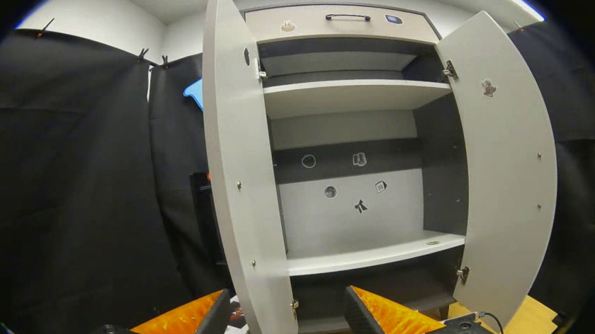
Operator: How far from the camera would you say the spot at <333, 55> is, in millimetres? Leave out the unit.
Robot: 552
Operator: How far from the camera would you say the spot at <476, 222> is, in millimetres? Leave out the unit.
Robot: 382
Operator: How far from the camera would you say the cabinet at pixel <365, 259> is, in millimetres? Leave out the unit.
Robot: 440
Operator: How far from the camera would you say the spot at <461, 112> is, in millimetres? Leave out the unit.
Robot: 427
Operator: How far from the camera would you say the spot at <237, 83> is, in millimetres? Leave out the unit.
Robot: 262
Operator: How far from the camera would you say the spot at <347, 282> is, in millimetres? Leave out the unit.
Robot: 611
